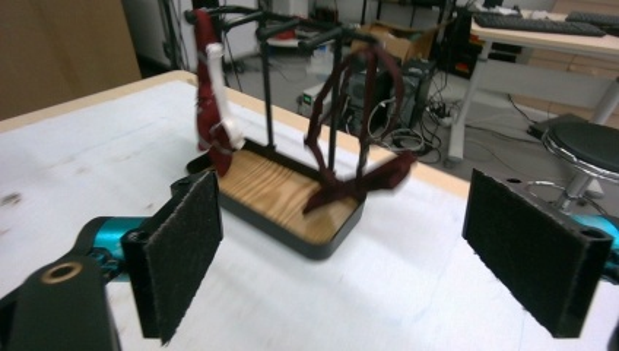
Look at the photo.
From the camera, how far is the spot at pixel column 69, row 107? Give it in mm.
571 millimeters
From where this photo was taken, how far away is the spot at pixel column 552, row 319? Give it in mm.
70 millimeters
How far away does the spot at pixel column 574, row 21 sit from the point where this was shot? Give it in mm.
1281 millimeters
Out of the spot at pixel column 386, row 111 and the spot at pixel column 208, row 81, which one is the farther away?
the spot at pixel column 386, row 111
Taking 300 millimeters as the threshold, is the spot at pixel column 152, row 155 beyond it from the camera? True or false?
true
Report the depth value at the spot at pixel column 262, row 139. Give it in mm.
482 millimeters
